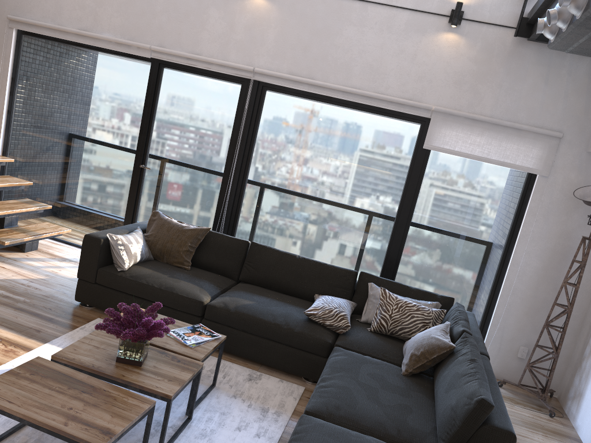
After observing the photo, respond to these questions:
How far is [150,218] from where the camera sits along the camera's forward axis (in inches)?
176

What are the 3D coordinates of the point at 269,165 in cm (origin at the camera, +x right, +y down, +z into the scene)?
(-24, -60, 481)

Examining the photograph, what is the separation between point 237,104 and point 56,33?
6.49ft

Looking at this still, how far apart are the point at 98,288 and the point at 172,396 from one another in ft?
5.85

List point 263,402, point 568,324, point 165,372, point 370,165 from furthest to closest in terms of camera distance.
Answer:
point 370,165 → point 568,324 → point 263,402 → point 165,372

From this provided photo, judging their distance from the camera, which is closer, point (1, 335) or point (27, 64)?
point (1, 335)

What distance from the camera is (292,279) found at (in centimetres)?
425

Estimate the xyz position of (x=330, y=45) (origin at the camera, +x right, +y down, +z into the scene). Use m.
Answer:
(0.31, -1.61, 4.46)

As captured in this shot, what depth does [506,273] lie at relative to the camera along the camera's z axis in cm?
439

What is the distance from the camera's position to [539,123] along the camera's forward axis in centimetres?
415

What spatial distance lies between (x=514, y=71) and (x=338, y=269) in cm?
215

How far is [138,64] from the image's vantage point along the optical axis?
16.3 feet

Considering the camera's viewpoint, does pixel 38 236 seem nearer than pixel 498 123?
No

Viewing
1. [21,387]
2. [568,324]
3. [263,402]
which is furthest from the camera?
[568,324]

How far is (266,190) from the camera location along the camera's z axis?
15.9 feet

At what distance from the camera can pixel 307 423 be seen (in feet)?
8.09

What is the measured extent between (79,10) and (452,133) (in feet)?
12.2

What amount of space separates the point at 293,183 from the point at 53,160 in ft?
8.46

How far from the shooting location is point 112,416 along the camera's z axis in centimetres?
215

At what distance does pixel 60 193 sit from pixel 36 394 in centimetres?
362

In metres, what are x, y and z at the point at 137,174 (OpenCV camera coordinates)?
(-1.57, -0.55, 5.11)

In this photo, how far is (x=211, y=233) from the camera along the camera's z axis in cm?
446

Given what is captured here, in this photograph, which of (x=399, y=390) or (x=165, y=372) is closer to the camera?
(x=165, y=372)
